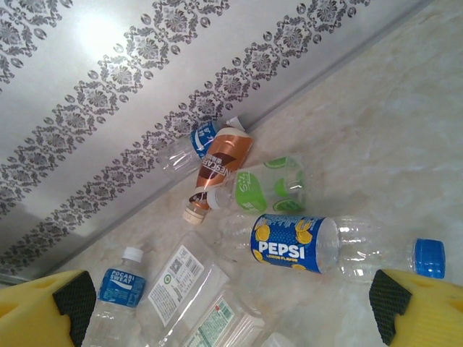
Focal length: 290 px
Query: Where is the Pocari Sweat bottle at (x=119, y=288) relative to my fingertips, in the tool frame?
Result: left: 6.7 inches / down: 10.5 inches / forward: 9.7 inches
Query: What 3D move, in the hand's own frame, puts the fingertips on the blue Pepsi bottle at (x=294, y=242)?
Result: right: 2.4 inches / down: 4.2 inches / forward: 6.1 inches
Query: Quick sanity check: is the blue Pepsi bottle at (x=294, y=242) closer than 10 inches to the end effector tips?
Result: yes
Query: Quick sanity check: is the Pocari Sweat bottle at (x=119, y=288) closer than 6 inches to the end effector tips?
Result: no
